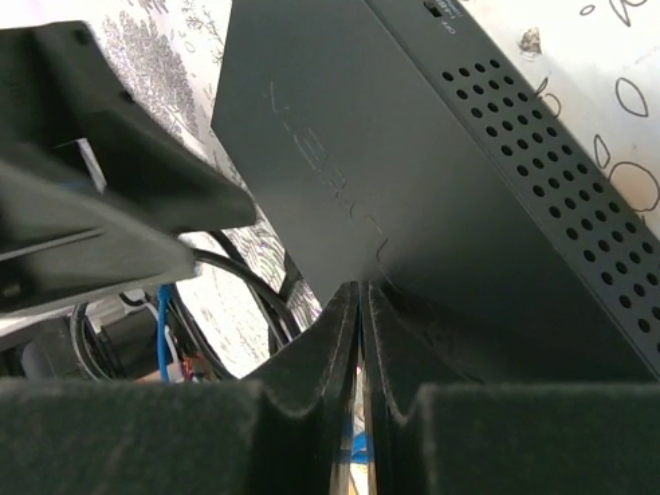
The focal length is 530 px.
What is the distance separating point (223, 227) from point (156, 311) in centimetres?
29.7

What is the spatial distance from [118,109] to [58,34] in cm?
4.1

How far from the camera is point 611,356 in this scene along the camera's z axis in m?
0.090

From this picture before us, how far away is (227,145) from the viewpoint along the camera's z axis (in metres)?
0.197

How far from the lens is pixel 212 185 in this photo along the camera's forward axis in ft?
0.730

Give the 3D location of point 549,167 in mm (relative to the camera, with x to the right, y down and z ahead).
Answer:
(43, -16, 100)

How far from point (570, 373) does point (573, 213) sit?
0.101 ft

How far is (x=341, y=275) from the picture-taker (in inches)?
6.31

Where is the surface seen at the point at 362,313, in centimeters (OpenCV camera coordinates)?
(0.8, 1.5, 11.9)

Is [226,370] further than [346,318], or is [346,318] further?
[226,370]

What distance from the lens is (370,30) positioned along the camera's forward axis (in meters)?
0.110

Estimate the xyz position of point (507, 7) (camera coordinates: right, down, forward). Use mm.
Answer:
(38, -52, 109)

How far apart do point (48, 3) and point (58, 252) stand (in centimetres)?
39.5

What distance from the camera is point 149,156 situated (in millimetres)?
226

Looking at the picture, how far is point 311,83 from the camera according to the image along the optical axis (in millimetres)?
136

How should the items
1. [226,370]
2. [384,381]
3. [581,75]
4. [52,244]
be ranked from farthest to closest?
[226,370] > [52,244] > [581,75] > [384,381]

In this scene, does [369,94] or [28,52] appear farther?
[28,52]

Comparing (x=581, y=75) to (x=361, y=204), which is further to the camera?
(x=361, y=204)

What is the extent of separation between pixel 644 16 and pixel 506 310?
0.061 meters

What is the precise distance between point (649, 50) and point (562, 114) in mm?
22

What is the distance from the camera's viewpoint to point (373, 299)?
0.410 ft

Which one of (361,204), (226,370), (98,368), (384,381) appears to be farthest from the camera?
(98,368)

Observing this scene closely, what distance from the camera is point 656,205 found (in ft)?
0.324
